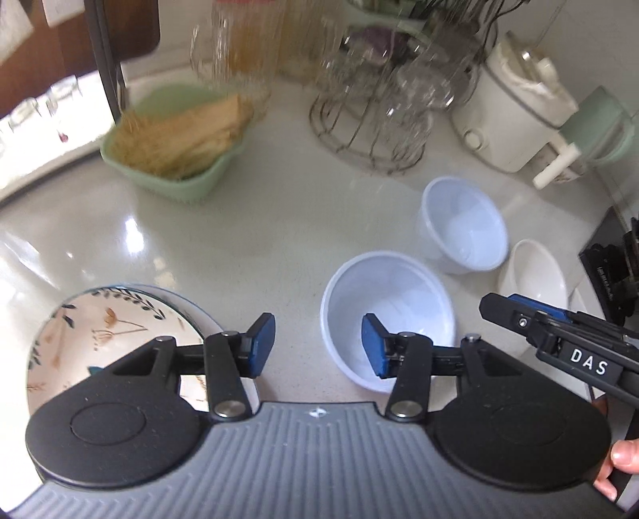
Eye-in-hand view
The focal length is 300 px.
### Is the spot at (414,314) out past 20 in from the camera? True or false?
False.

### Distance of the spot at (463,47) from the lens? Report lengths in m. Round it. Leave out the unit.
0.35

